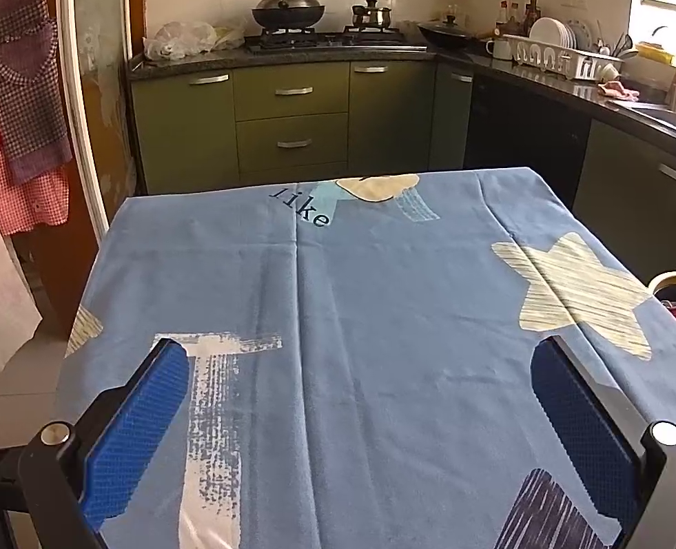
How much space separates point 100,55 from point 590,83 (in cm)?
165.2

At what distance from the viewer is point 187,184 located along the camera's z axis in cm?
162.3

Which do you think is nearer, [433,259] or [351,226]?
[433,259]

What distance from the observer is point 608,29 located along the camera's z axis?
1.230 meters

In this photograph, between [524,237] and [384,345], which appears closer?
[384,345]

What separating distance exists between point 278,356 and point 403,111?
1597 millimetres

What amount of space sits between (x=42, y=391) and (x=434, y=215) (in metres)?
1.286

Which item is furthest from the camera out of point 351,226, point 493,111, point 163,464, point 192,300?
point 493,111

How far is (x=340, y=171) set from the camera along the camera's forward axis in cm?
178.9

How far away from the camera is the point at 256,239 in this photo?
488 mm

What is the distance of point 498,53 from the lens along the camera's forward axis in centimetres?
154.6

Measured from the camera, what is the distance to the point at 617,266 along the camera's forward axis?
446 mm

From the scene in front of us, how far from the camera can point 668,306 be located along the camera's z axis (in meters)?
0.460

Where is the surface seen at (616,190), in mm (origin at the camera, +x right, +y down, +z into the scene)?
(733, -204, 928)

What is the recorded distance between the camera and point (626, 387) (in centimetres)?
29.9

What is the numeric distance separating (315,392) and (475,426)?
123 millimetres

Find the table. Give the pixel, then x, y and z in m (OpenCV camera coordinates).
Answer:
[359, 271], at (0.022, -0.004, 0.448)

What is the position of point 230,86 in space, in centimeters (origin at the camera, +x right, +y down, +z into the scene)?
(-41.4, -70.0, 145.5)
